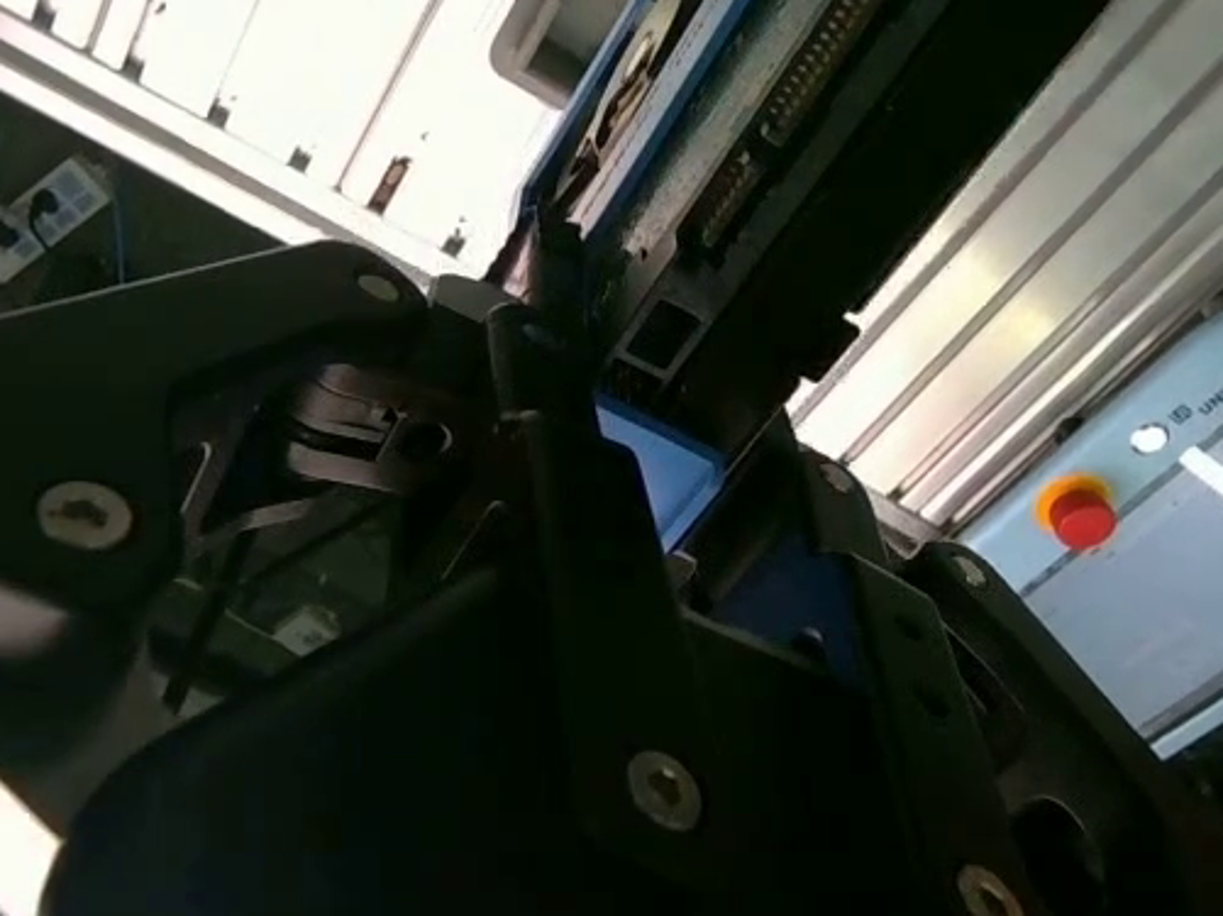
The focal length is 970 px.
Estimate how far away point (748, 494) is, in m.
0.133
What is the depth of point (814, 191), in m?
0.114
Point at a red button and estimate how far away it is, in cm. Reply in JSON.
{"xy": [1080, 511], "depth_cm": 47.5}
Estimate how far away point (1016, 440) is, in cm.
51.7
